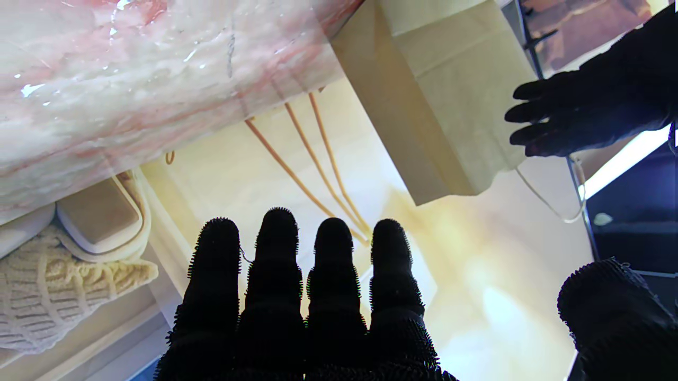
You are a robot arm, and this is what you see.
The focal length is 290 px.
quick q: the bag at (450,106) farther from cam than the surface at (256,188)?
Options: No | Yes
No
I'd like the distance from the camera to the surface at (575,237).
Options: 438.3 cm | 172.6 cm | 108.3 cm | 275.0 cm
108.3 cm
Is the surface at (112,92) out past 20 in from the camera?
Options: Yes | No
No
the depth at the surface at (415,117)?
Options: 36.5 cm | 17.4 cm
36.5 cm
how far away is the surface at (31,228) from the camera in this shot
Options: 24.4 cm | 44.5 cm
44.5 cm
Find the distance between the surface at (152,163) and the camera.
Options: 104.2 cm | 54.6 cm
54.6 cm
